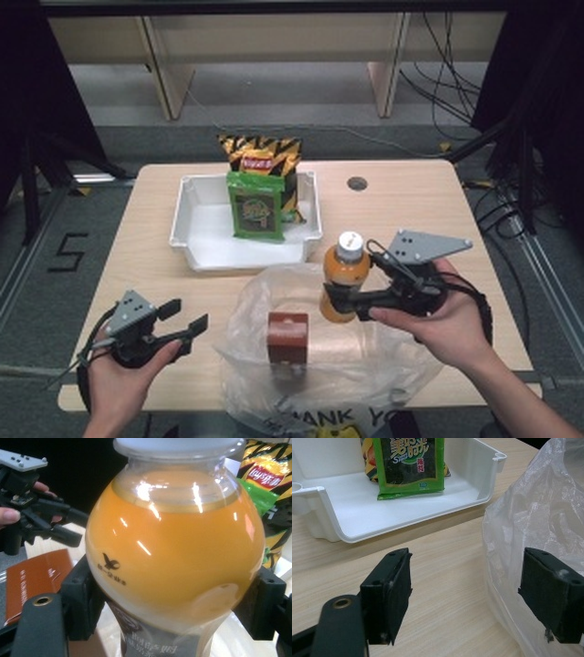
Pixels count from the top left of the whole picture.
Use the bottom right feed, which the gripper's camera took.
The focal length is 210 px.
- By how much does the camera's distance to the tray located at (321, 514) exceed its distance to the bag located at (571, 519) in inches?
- Roughly 2.8in farther from the camera.
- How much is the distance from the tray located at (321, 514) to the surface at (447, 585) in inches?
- I get 5.9in.
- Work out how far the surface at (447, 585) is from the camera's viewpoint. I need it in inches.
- It's about 9.1in away.
